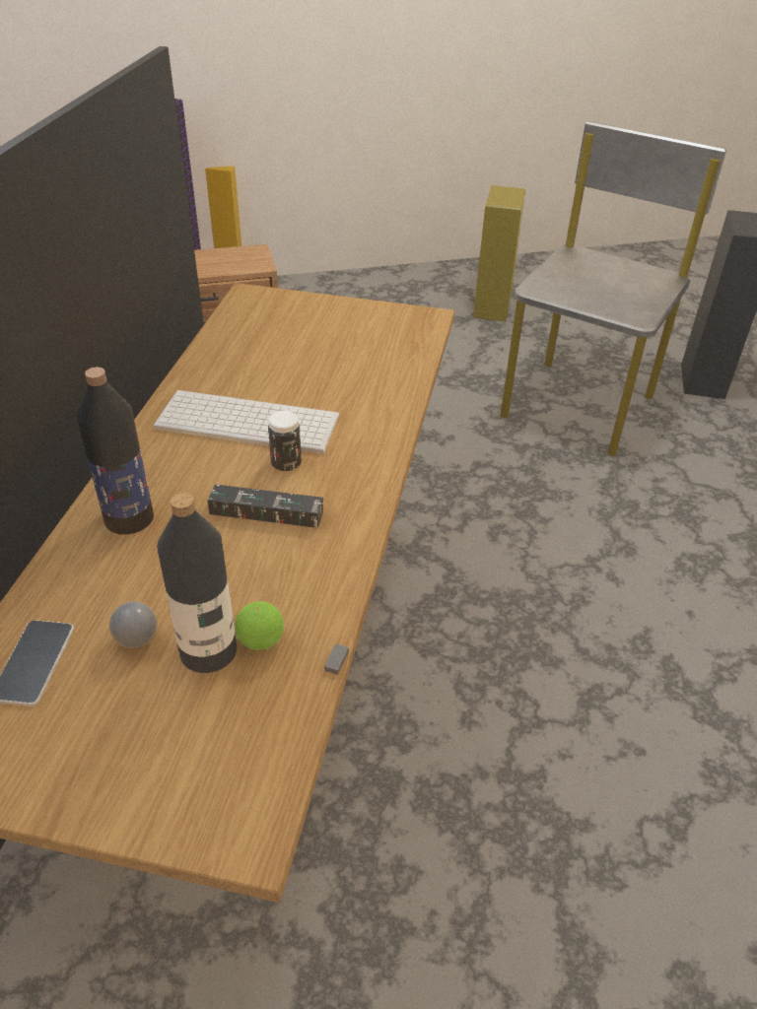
> Which is more close to camera, the block near <336, 658> or the jar near <284, 440>?
the block
> i need the depth for the ball near <133, 625>
Measure in centimetres. Roughly is fine.
approx. 128 centimetres
> Of the two, the bottle near <197, 588> and point <625, 56>, which is closest to the camera?
the bottle near <197, 588>
> How far into the scene is point <576, 326>, counting from the camera? Measure in centimetres. Roughly is fine.
approx. 334 centimetres
> What is the distance between the block near <336, 658> and the jar near <284, 440>, measured point to point? Measure in centimetres. Roughly is fine.
approx. 48 centimetres
